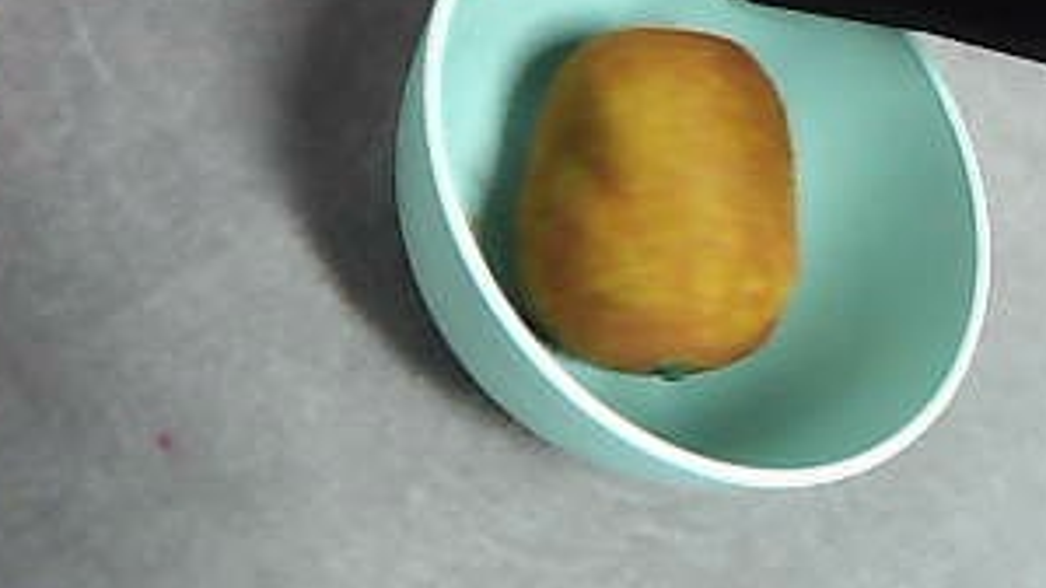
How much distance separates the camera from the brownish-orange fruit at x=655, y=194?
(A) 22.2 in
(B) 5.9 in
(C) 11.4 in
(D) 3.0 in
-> C
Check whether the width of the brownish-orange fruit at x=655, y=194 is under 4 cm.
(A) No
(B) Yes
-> A
